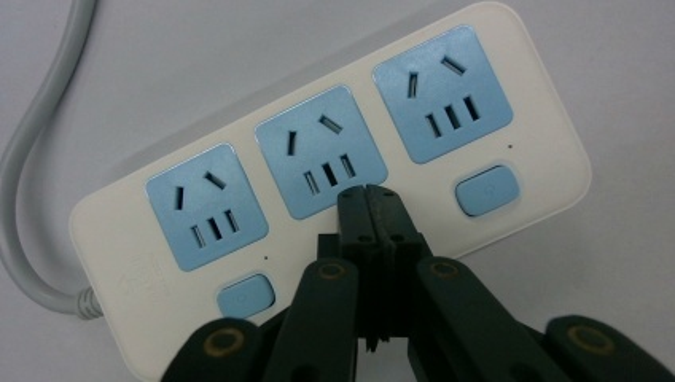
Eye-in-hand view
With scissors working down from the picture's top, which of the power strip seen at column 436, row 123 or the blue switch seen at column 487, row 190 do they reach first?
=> the power strip
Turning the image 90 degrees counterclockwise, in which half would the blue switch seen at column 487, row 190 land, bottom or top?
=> top
